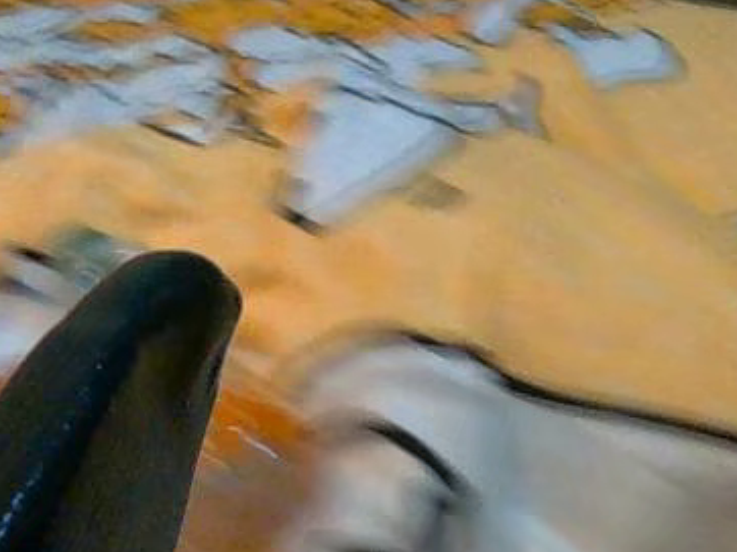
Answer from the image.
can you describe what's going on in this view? it's a blurry close-up of a yellow-orange surface with whitish and grey patches and some black curved lines. a dark, rounded finger, probably the gripper's, pokes in from the lower left.
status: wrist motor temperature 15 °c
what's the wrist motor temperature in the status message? the wrist motor is at 15 °c.
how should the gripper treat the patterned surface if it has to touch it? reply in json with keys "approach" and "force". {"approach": "move in slowly and avoid scraping the surface", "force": "light"}
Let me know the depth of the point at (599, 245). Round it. 31 cm
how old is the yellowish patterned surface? can't tell from a photo
